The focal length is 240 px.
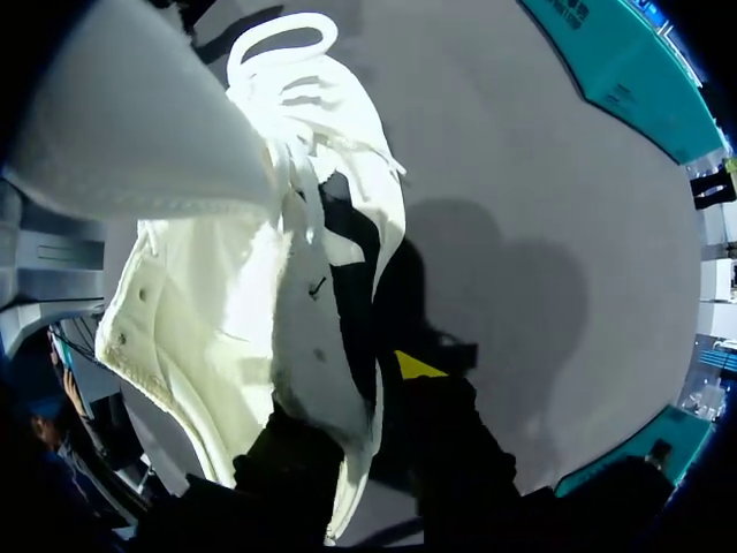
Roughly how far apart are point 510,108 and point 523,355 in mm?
191

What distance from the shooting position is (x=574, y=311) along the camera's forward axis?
13.6cm

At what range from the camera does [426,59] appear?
0.503 feet

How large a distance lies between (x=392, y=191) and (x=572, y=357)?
18.7 centimetres

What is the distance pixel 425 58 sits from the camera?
0.153 meters

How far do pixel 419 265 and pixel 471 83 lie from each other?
0.526 ft

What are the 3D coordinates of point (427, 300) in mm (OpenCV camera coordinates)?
(33, 21, 147)

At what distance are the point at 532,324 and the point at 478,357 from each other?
46 mm

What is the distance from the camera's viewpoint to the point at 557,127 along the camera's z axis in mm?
141

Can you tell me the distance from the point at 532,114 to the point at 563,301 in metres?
0.153

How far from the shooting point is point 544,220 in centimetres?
14.1

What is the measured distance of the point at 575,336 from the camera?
0.441ft

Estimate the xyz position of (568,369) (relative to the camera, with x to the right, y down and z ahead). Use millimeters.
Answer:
(153, 82, 134)

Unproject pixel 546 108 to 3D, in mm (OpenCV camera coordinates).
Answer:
(154, -140, 142)

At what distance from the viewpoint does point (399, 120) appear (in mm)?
153

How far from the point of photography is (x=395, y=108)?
0.503 ft

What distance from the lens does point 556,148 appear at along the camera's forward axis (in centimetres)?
14.1

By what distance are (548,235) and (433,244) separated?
8.8 cm
